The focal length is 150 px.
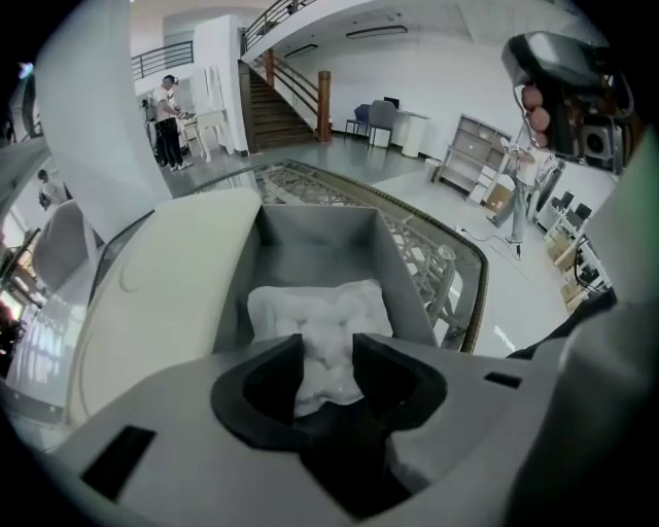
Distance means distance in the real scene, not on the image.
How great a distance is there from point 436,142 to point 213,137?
4.085 meters

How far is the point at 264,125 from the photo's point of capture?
196.0 centimetres

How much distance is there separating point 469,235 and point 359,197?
67.43 inches

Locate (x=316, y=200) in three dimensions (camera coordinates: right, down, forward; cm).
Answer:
(-2.3, -13.1, 31.6)

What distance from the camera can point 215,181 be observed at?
364 mm

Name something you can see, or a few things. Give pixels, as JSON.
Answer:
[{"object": "open grey box", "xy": [387, 270]}, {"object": "white lid", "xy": [166, 289]}]

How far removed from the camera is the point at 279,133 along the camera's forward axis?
2114 mm

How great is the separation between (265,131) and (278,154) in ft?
2.301

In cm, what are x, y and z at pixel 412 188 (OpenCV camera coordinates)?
(105.8, -91.1, 168.9)

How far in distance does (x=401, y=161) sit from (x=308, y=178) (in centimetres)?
232.9

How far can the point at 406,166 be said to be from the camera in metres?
1.799

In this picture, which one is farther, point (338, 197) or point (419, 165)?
point (419, 165)

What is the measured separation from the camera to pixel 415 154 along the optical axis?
2250 mm

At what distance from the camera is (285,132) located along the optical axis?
2.180 meters

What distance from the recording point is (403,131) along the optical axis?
2.352m

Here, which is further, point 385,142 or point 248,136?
point 385,142

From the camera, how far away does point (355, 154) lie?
1909mm

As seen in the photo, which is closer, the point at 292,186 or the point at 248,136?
the point at 292,186
